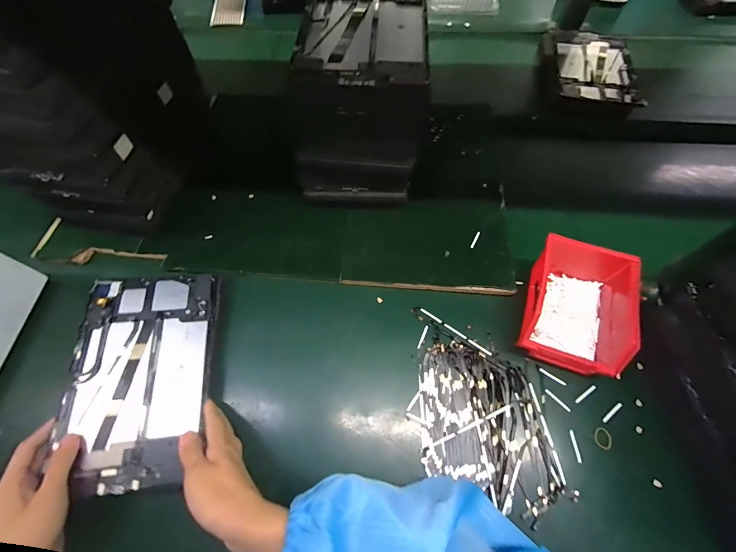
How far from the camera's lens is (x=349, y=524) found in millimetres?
259

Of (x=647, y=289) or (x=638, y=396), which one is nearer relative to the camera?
(x=638, y=396)

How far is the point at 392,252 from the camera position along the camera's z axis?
0.482m

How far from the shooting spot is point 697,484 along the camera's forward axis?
1.095ft

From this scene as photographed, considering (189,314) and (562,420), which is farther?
(189,314)

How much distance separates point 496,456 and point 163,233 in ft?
1.756

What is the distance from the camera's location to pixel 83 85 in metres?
0.348

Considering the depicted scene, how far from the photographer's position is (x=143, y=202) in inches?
18.05

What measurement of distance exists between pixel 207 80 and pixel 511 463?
0.849 metres

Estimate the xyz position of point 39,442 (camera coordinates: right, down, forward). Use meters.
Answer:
(-0.346, 0.176, 0.353)

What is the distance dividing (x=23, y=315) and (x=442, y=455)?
1.867ft

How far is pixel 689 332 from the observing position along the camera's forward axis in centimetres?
34.6

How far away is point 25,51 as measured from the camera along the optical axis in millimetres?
295

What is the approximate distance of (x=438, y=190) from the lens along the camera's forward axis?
1.736 feet

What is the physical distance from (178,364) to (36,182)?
0.956ft

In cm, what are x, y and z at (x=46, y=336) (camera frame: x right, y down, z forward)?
(-45.1, 8.5, 47.0)

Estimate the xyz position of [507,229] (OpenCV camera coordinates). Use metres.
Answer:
(0.205, -0.069, 0.494)

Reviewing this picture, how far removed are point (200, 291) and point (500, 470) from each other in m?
0.415

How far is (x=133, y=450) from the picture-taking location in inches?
13.97

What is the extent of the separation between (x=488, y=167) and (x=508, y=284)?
0.721 feet
